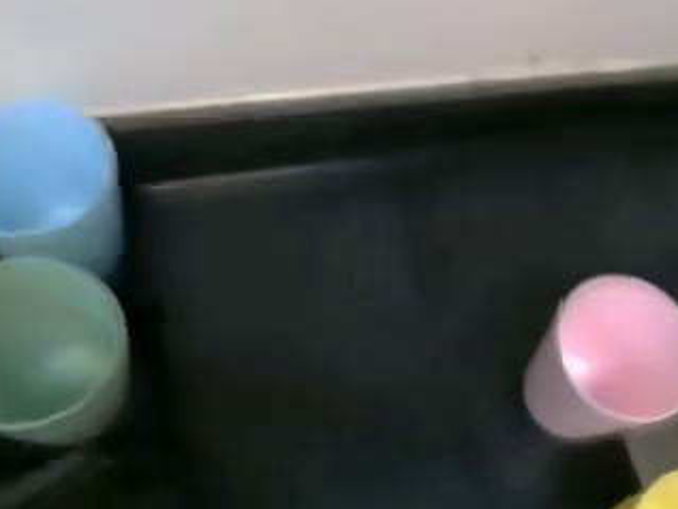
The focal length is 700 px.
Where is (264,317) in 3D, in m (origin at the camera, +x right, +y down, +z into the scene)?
(-0.042, 0.037, 0.408)

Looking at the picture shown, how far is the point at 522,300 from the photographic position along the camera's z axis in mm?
442

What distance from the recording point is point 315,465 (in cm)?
36.8

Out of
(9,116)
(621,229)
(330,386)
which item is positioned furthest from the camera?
(621,229)

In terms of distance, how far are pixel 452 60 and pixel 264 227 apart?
15.2cm

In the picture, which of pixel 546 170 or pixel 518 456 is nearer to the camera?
pixel 518 456

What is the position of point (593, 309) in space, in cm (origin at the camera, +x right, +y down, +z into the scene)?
(13.9, 3.0, 36.4)

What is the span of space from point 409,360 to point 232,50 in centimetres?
19.6

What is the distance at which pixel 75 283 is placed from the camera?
1.031 feet

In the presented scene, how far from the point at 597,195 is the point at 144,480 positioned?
1.188 feet

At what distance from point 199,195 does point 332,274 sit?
3.78 inches

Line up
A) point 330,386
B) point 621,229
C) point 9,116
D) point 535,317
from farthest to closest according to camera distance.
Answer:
point 621,229 → point 535,317 → point 330,386 → point 9,116

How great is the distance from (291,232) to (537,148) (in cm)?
19.2

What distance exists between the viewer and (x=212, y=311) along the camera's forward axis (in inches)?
15.97

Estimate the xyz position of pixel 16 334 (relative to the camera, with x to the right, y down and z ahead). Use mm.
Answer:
(-145, 37, 327)

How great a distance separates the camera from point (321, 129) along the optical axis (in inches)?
17.21

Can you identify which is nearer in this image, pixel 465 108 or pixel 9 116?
pixel 9 116

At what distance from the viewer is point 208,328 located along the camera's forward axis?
40.0 cm

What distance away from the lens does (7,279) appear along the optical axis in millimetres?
310

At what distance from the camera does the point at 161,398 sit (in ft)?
1.228

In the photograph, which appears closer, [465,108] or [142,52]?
[142,52]

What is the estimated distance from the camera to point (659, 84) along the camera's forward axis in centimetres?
48.6

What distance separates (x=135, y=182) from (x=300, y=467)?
19.7 centimetres
